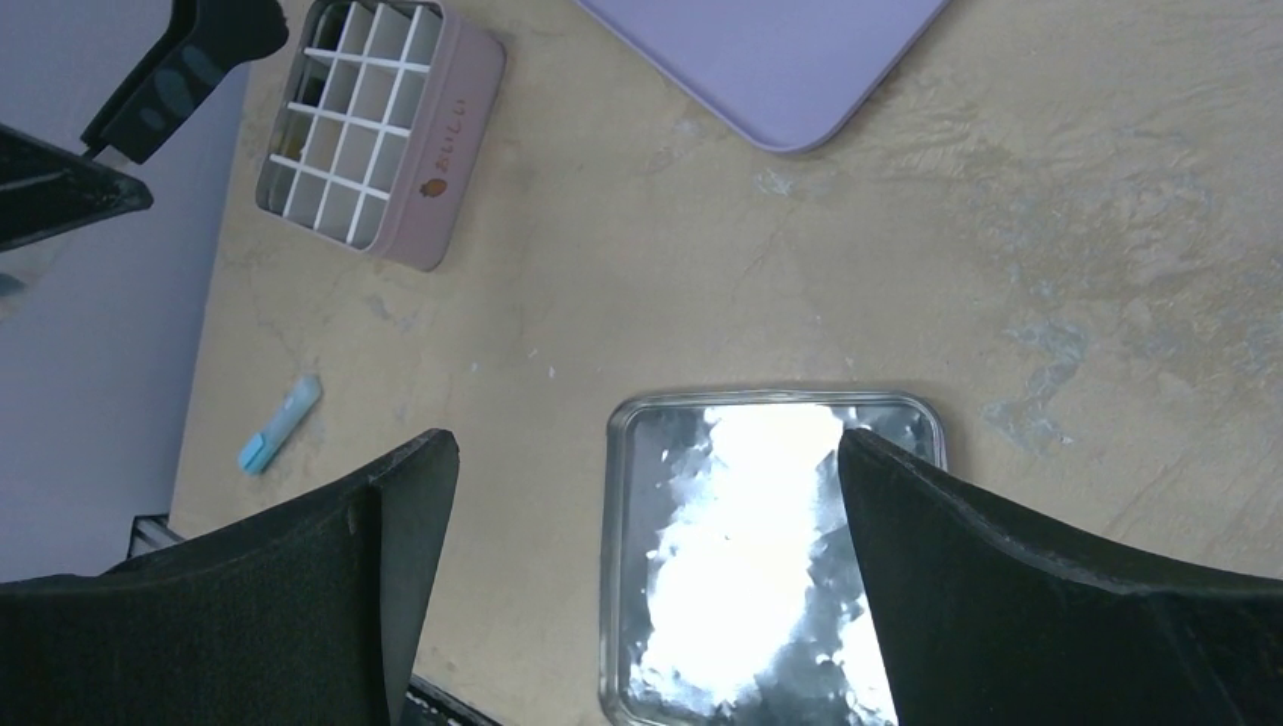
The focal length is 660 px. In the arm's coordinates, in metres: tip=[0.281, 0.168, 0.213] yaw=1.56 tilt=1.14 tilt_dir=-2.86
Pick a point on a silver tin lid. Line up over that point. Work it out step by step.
Silver tin lid: pixel (758, 561)
Where the gripper would land: (876, 461)
Offset right in the image ≈ -0.061 m
Offset up in the image ≈ -0.051 m
Image right, in the arm's axes = (cos(yaw), sin(yaw)) = (cos(1.56), sin(1.56)) = (0.011, 1.000)
Image up, in the arm's axes = (-sin(yaw), cos(yaw)) = (-1.000, 0.011)
Move = offset right × image right + offset up × image up = -0.061 × (0.011, 1.000) + (-0.051) × (-1.000, 0.011) = (0.050, -0.062) m
New position = tip + move = (0.281, 0.168) + (0.050, -0.062) = (0.331, 0.106) m
Length of the move = √(0.050² + (-0.062)²) = 0.080 m
Lined up before moving (within 0.02 m)? 0.080 ≥ 0.02, so no
